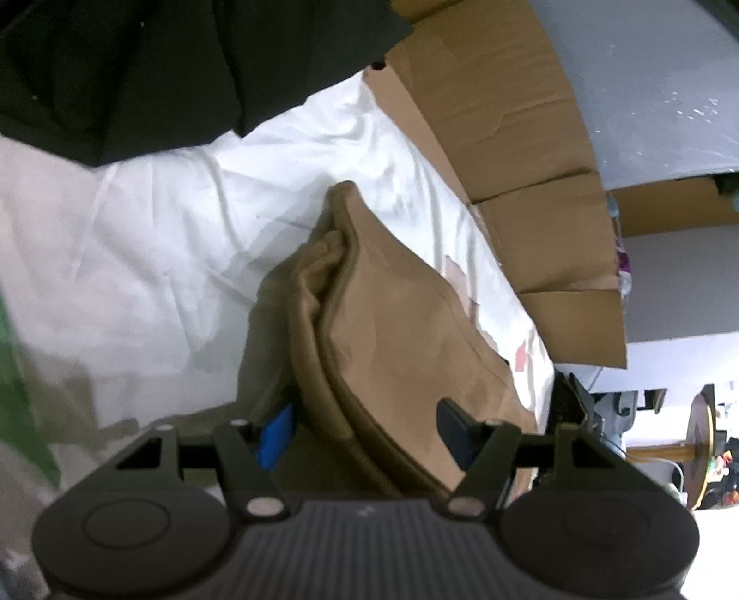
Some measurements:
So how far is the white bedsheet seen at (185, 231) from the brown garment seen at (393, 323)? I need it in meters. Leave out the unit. 0.164
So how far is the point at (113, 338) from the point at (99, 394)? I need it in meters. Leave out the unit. 0.026
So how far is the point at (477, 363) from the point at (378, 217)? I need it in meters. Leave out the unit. 0.204
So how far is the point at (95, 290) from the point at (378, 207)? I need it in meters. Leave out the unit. 0.224
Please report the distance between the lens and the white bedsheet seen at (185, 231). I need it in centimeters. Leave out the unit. 14.5
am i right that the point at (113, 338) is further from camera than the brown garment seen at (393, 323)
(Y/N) N
